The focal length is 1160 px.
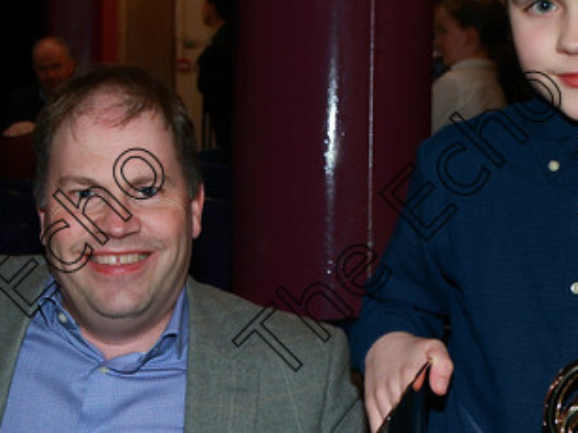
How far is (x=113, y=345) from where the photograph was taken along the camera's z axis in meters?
1.73

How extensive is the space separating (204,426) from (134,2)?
1308 centimetres

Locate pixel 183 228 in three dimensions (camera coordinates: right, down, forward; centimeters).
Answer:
(-16, 2, 172)

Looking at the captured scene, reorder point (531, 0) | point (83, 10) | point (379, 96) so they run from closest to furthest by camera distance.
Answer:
point (531, 0) → point (379, 96) → point (83, 10)

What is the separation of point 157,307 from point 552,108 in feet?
2.00

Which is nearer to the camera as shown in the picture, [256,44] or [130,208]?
[130,208]

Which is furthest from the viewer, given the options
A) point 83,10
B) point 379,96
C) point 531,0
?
point 83,10

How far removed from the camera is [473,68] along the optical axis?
432cm

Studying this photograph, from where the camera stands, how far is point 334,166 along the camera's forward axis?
2.84 m

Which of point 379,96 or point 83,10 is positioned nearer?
point 379,96

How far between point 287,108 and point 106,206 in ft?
4.10

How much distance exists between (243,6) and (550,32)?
1.54m

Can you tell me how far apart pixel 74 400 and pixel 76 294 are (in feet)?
0.51

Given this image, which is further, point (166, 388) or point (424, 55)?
point (424, 55)

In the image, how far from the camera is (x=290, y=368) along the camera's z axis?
1.69 metres

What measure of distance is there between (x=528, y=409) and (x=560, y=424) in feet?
0.61

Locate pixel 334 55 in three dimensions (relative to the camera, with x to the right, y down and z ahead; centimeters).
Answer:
(10, -38, 280)

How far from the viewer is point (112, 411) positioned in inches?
64.8

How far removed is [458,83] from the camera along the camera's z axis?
14.2ft

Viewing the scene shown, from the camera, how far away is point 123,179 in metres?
1.65

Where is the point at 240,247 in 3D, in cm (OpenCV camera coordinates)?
(-13, 8, 300)

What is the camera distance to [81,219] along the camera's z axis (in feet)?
5.38

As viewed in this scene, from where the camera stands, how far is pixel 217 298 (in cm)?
179
